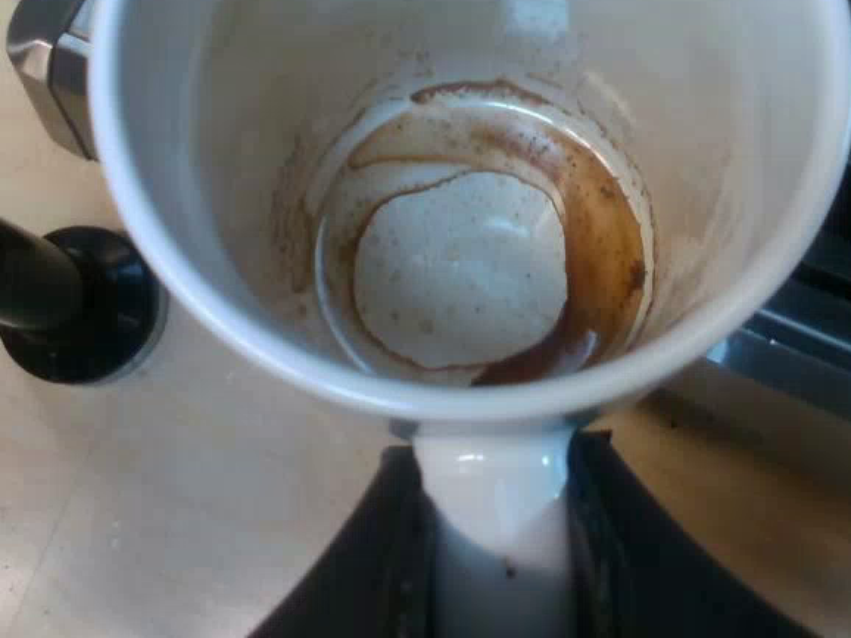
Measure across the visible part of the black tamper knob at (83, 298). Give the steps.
Real size: about 4.9 cm
Endpoints: (83, 227), (83, 382)
Apparent size = 382 - 227 = 155 px
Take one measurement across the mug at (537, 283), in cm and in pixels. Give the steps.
Real size: about 6.0 cm
Endpoints: (165, 283), (779, 283)
Apparent size = 779 - 165 = 614 px
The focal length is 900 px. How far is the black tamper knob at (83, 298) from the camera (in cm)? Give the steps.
Depth = focal length * real size / apparent size = 900 * 4.9 / 155 = 28.5 cm
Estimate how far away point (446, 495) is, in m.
0.096
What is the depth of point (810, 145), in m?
0.095
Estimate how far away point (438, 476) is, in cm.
9.7
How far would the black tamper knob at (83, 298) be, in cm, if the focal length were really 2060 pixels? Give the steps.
Depth = focal length * real size / apparent size = 2060 * 4.9 / 155 = 65.1 cm
